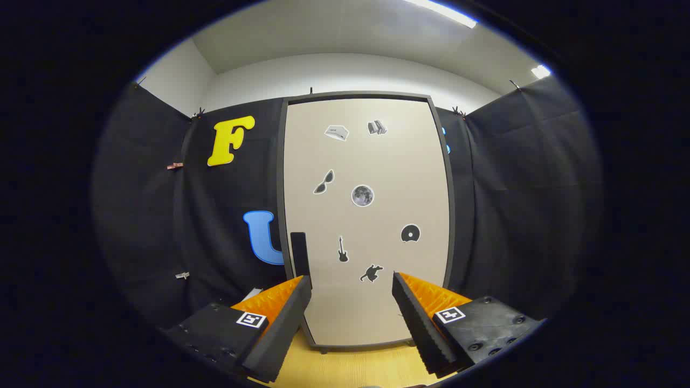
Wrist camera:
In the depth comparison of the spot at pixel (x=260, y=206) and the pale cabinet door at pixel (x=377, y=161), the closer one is the pale cabinet door at pixel (x=377, y=161).
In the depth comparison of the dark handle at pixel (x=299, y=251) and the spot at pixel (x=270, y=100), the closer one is the dark handle at pixel (x=299, y=251).
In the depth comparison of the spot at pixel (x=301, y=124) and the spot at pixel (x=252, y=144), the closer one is the spot at pixel (x=301, y=124).
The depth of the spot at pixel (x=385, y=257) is 0.341 m.
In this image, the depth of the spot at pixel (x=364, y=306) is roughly 0.341 m.
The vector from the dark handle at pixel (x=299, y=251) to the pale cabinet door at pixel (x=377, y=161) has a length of 0.265 m.
